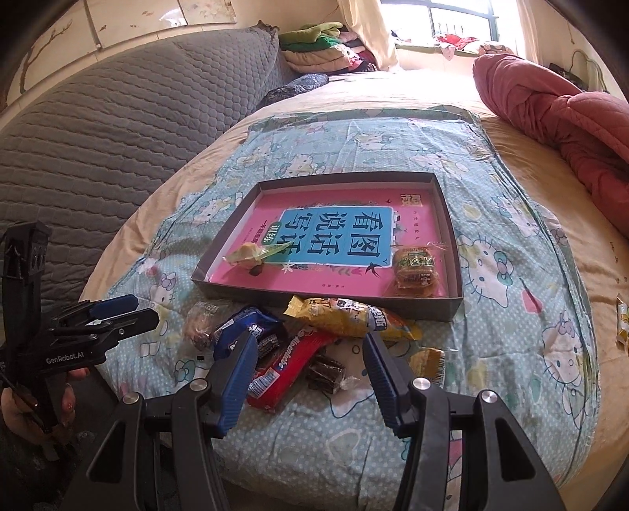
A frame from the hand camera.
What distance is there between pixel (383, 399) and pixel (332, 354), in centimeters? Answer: 14.1
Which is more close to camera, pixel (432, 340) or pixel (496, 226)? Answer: pixel (432, 340)
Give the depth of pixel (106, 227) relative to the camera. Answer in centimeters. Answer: 47.4
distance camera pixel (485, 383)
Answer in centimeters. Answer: 15.2
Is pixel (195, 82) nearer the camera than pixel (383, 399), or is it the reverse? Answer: pixel (383, 399)
